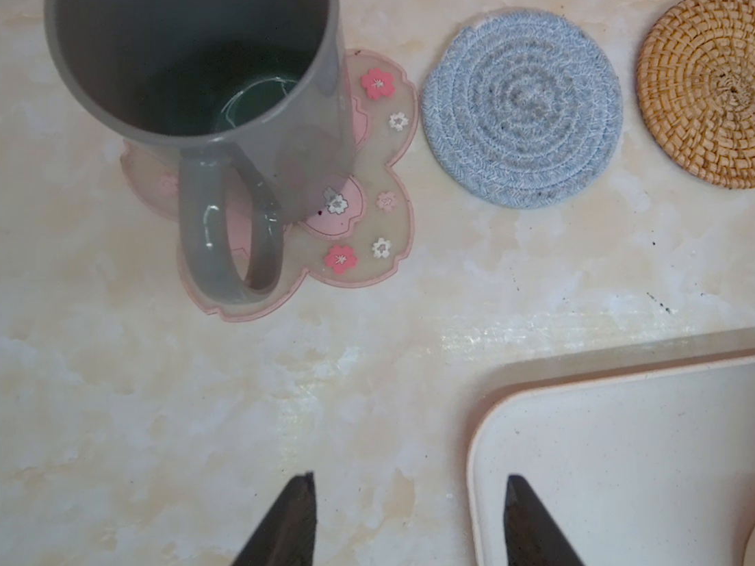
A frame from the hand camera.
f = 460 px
Q1. From the wrist camera's view, which side of the grey mug seen at column 196, row 31 faces away from the gripper: right or left?
A1. left

Q2. If you counted objects on each side of the photo's vertical midline, which side's count, right or left, would leave out the tray seen at column 616, row 436?
A2. left

Q3. Of two statements, 'the grey mug seen at column 196, row 31 is left of the centre' and 'the grey mug seen at column 196, row 31 is right of the centre', which is true, the second or the first?
A3. the first

Q4. If this photo were mirrored side-to-side, on which side of centre would the tray seen at column 616, row 436 be: right or left?
A4. left

